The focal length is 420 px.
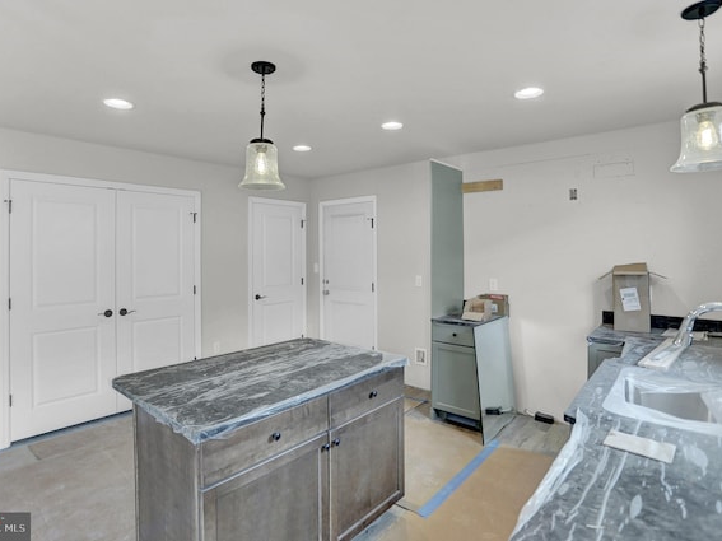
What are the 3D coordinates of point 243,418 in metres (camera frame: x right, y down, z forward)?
(-0.42, 0.53, 1.49)

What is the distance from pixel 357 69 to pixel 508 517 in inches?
100

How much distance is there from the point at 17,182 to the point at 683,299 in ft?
16.4

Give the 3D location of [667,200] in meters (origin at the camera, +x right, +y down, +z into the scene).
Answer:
(2.23, -0.51, 3.10)

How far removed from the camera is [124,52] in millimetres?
1956

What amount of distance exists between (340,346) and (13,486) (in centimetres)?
224

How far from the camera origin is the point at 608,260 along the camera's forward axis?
3.33 meters

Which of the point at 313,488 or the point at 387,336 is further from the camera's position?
the point at 387,336

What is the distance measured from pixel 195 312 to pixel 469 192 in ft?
9.66

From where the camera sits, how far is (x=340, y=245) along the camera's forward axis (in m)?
4.96

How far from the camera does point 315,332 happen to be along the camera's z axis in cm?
526

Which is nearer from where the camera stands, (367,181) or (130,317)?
(130,317)

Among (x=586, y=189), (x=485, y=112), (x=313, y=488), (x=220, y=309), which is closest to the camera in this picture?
(x=313, y=488)

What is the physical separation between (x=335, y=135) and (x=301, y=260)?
2158 mm

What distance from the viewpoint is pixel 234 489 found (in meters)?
1.51

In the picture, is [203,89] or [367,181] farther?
[367,181]

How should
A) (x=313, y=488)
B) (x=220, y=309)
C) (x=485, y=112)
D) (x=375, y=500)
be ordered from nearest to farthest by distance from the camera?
(x=313, y=488), (x=375, y=500), (x=485, y=112), (x=220, y=309)

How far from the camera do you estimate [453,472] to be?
2.78 metres

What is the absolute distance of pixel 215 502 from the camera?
1.45 metres

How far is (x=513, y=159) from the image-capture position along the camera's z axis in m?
3.77

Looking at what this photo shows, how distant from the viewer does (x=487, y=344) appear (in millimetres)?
3458

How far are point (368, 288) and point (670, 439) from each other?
142 inches

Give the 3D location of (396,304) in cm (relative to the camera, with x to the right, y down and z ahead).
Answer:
(38, 37, 449)
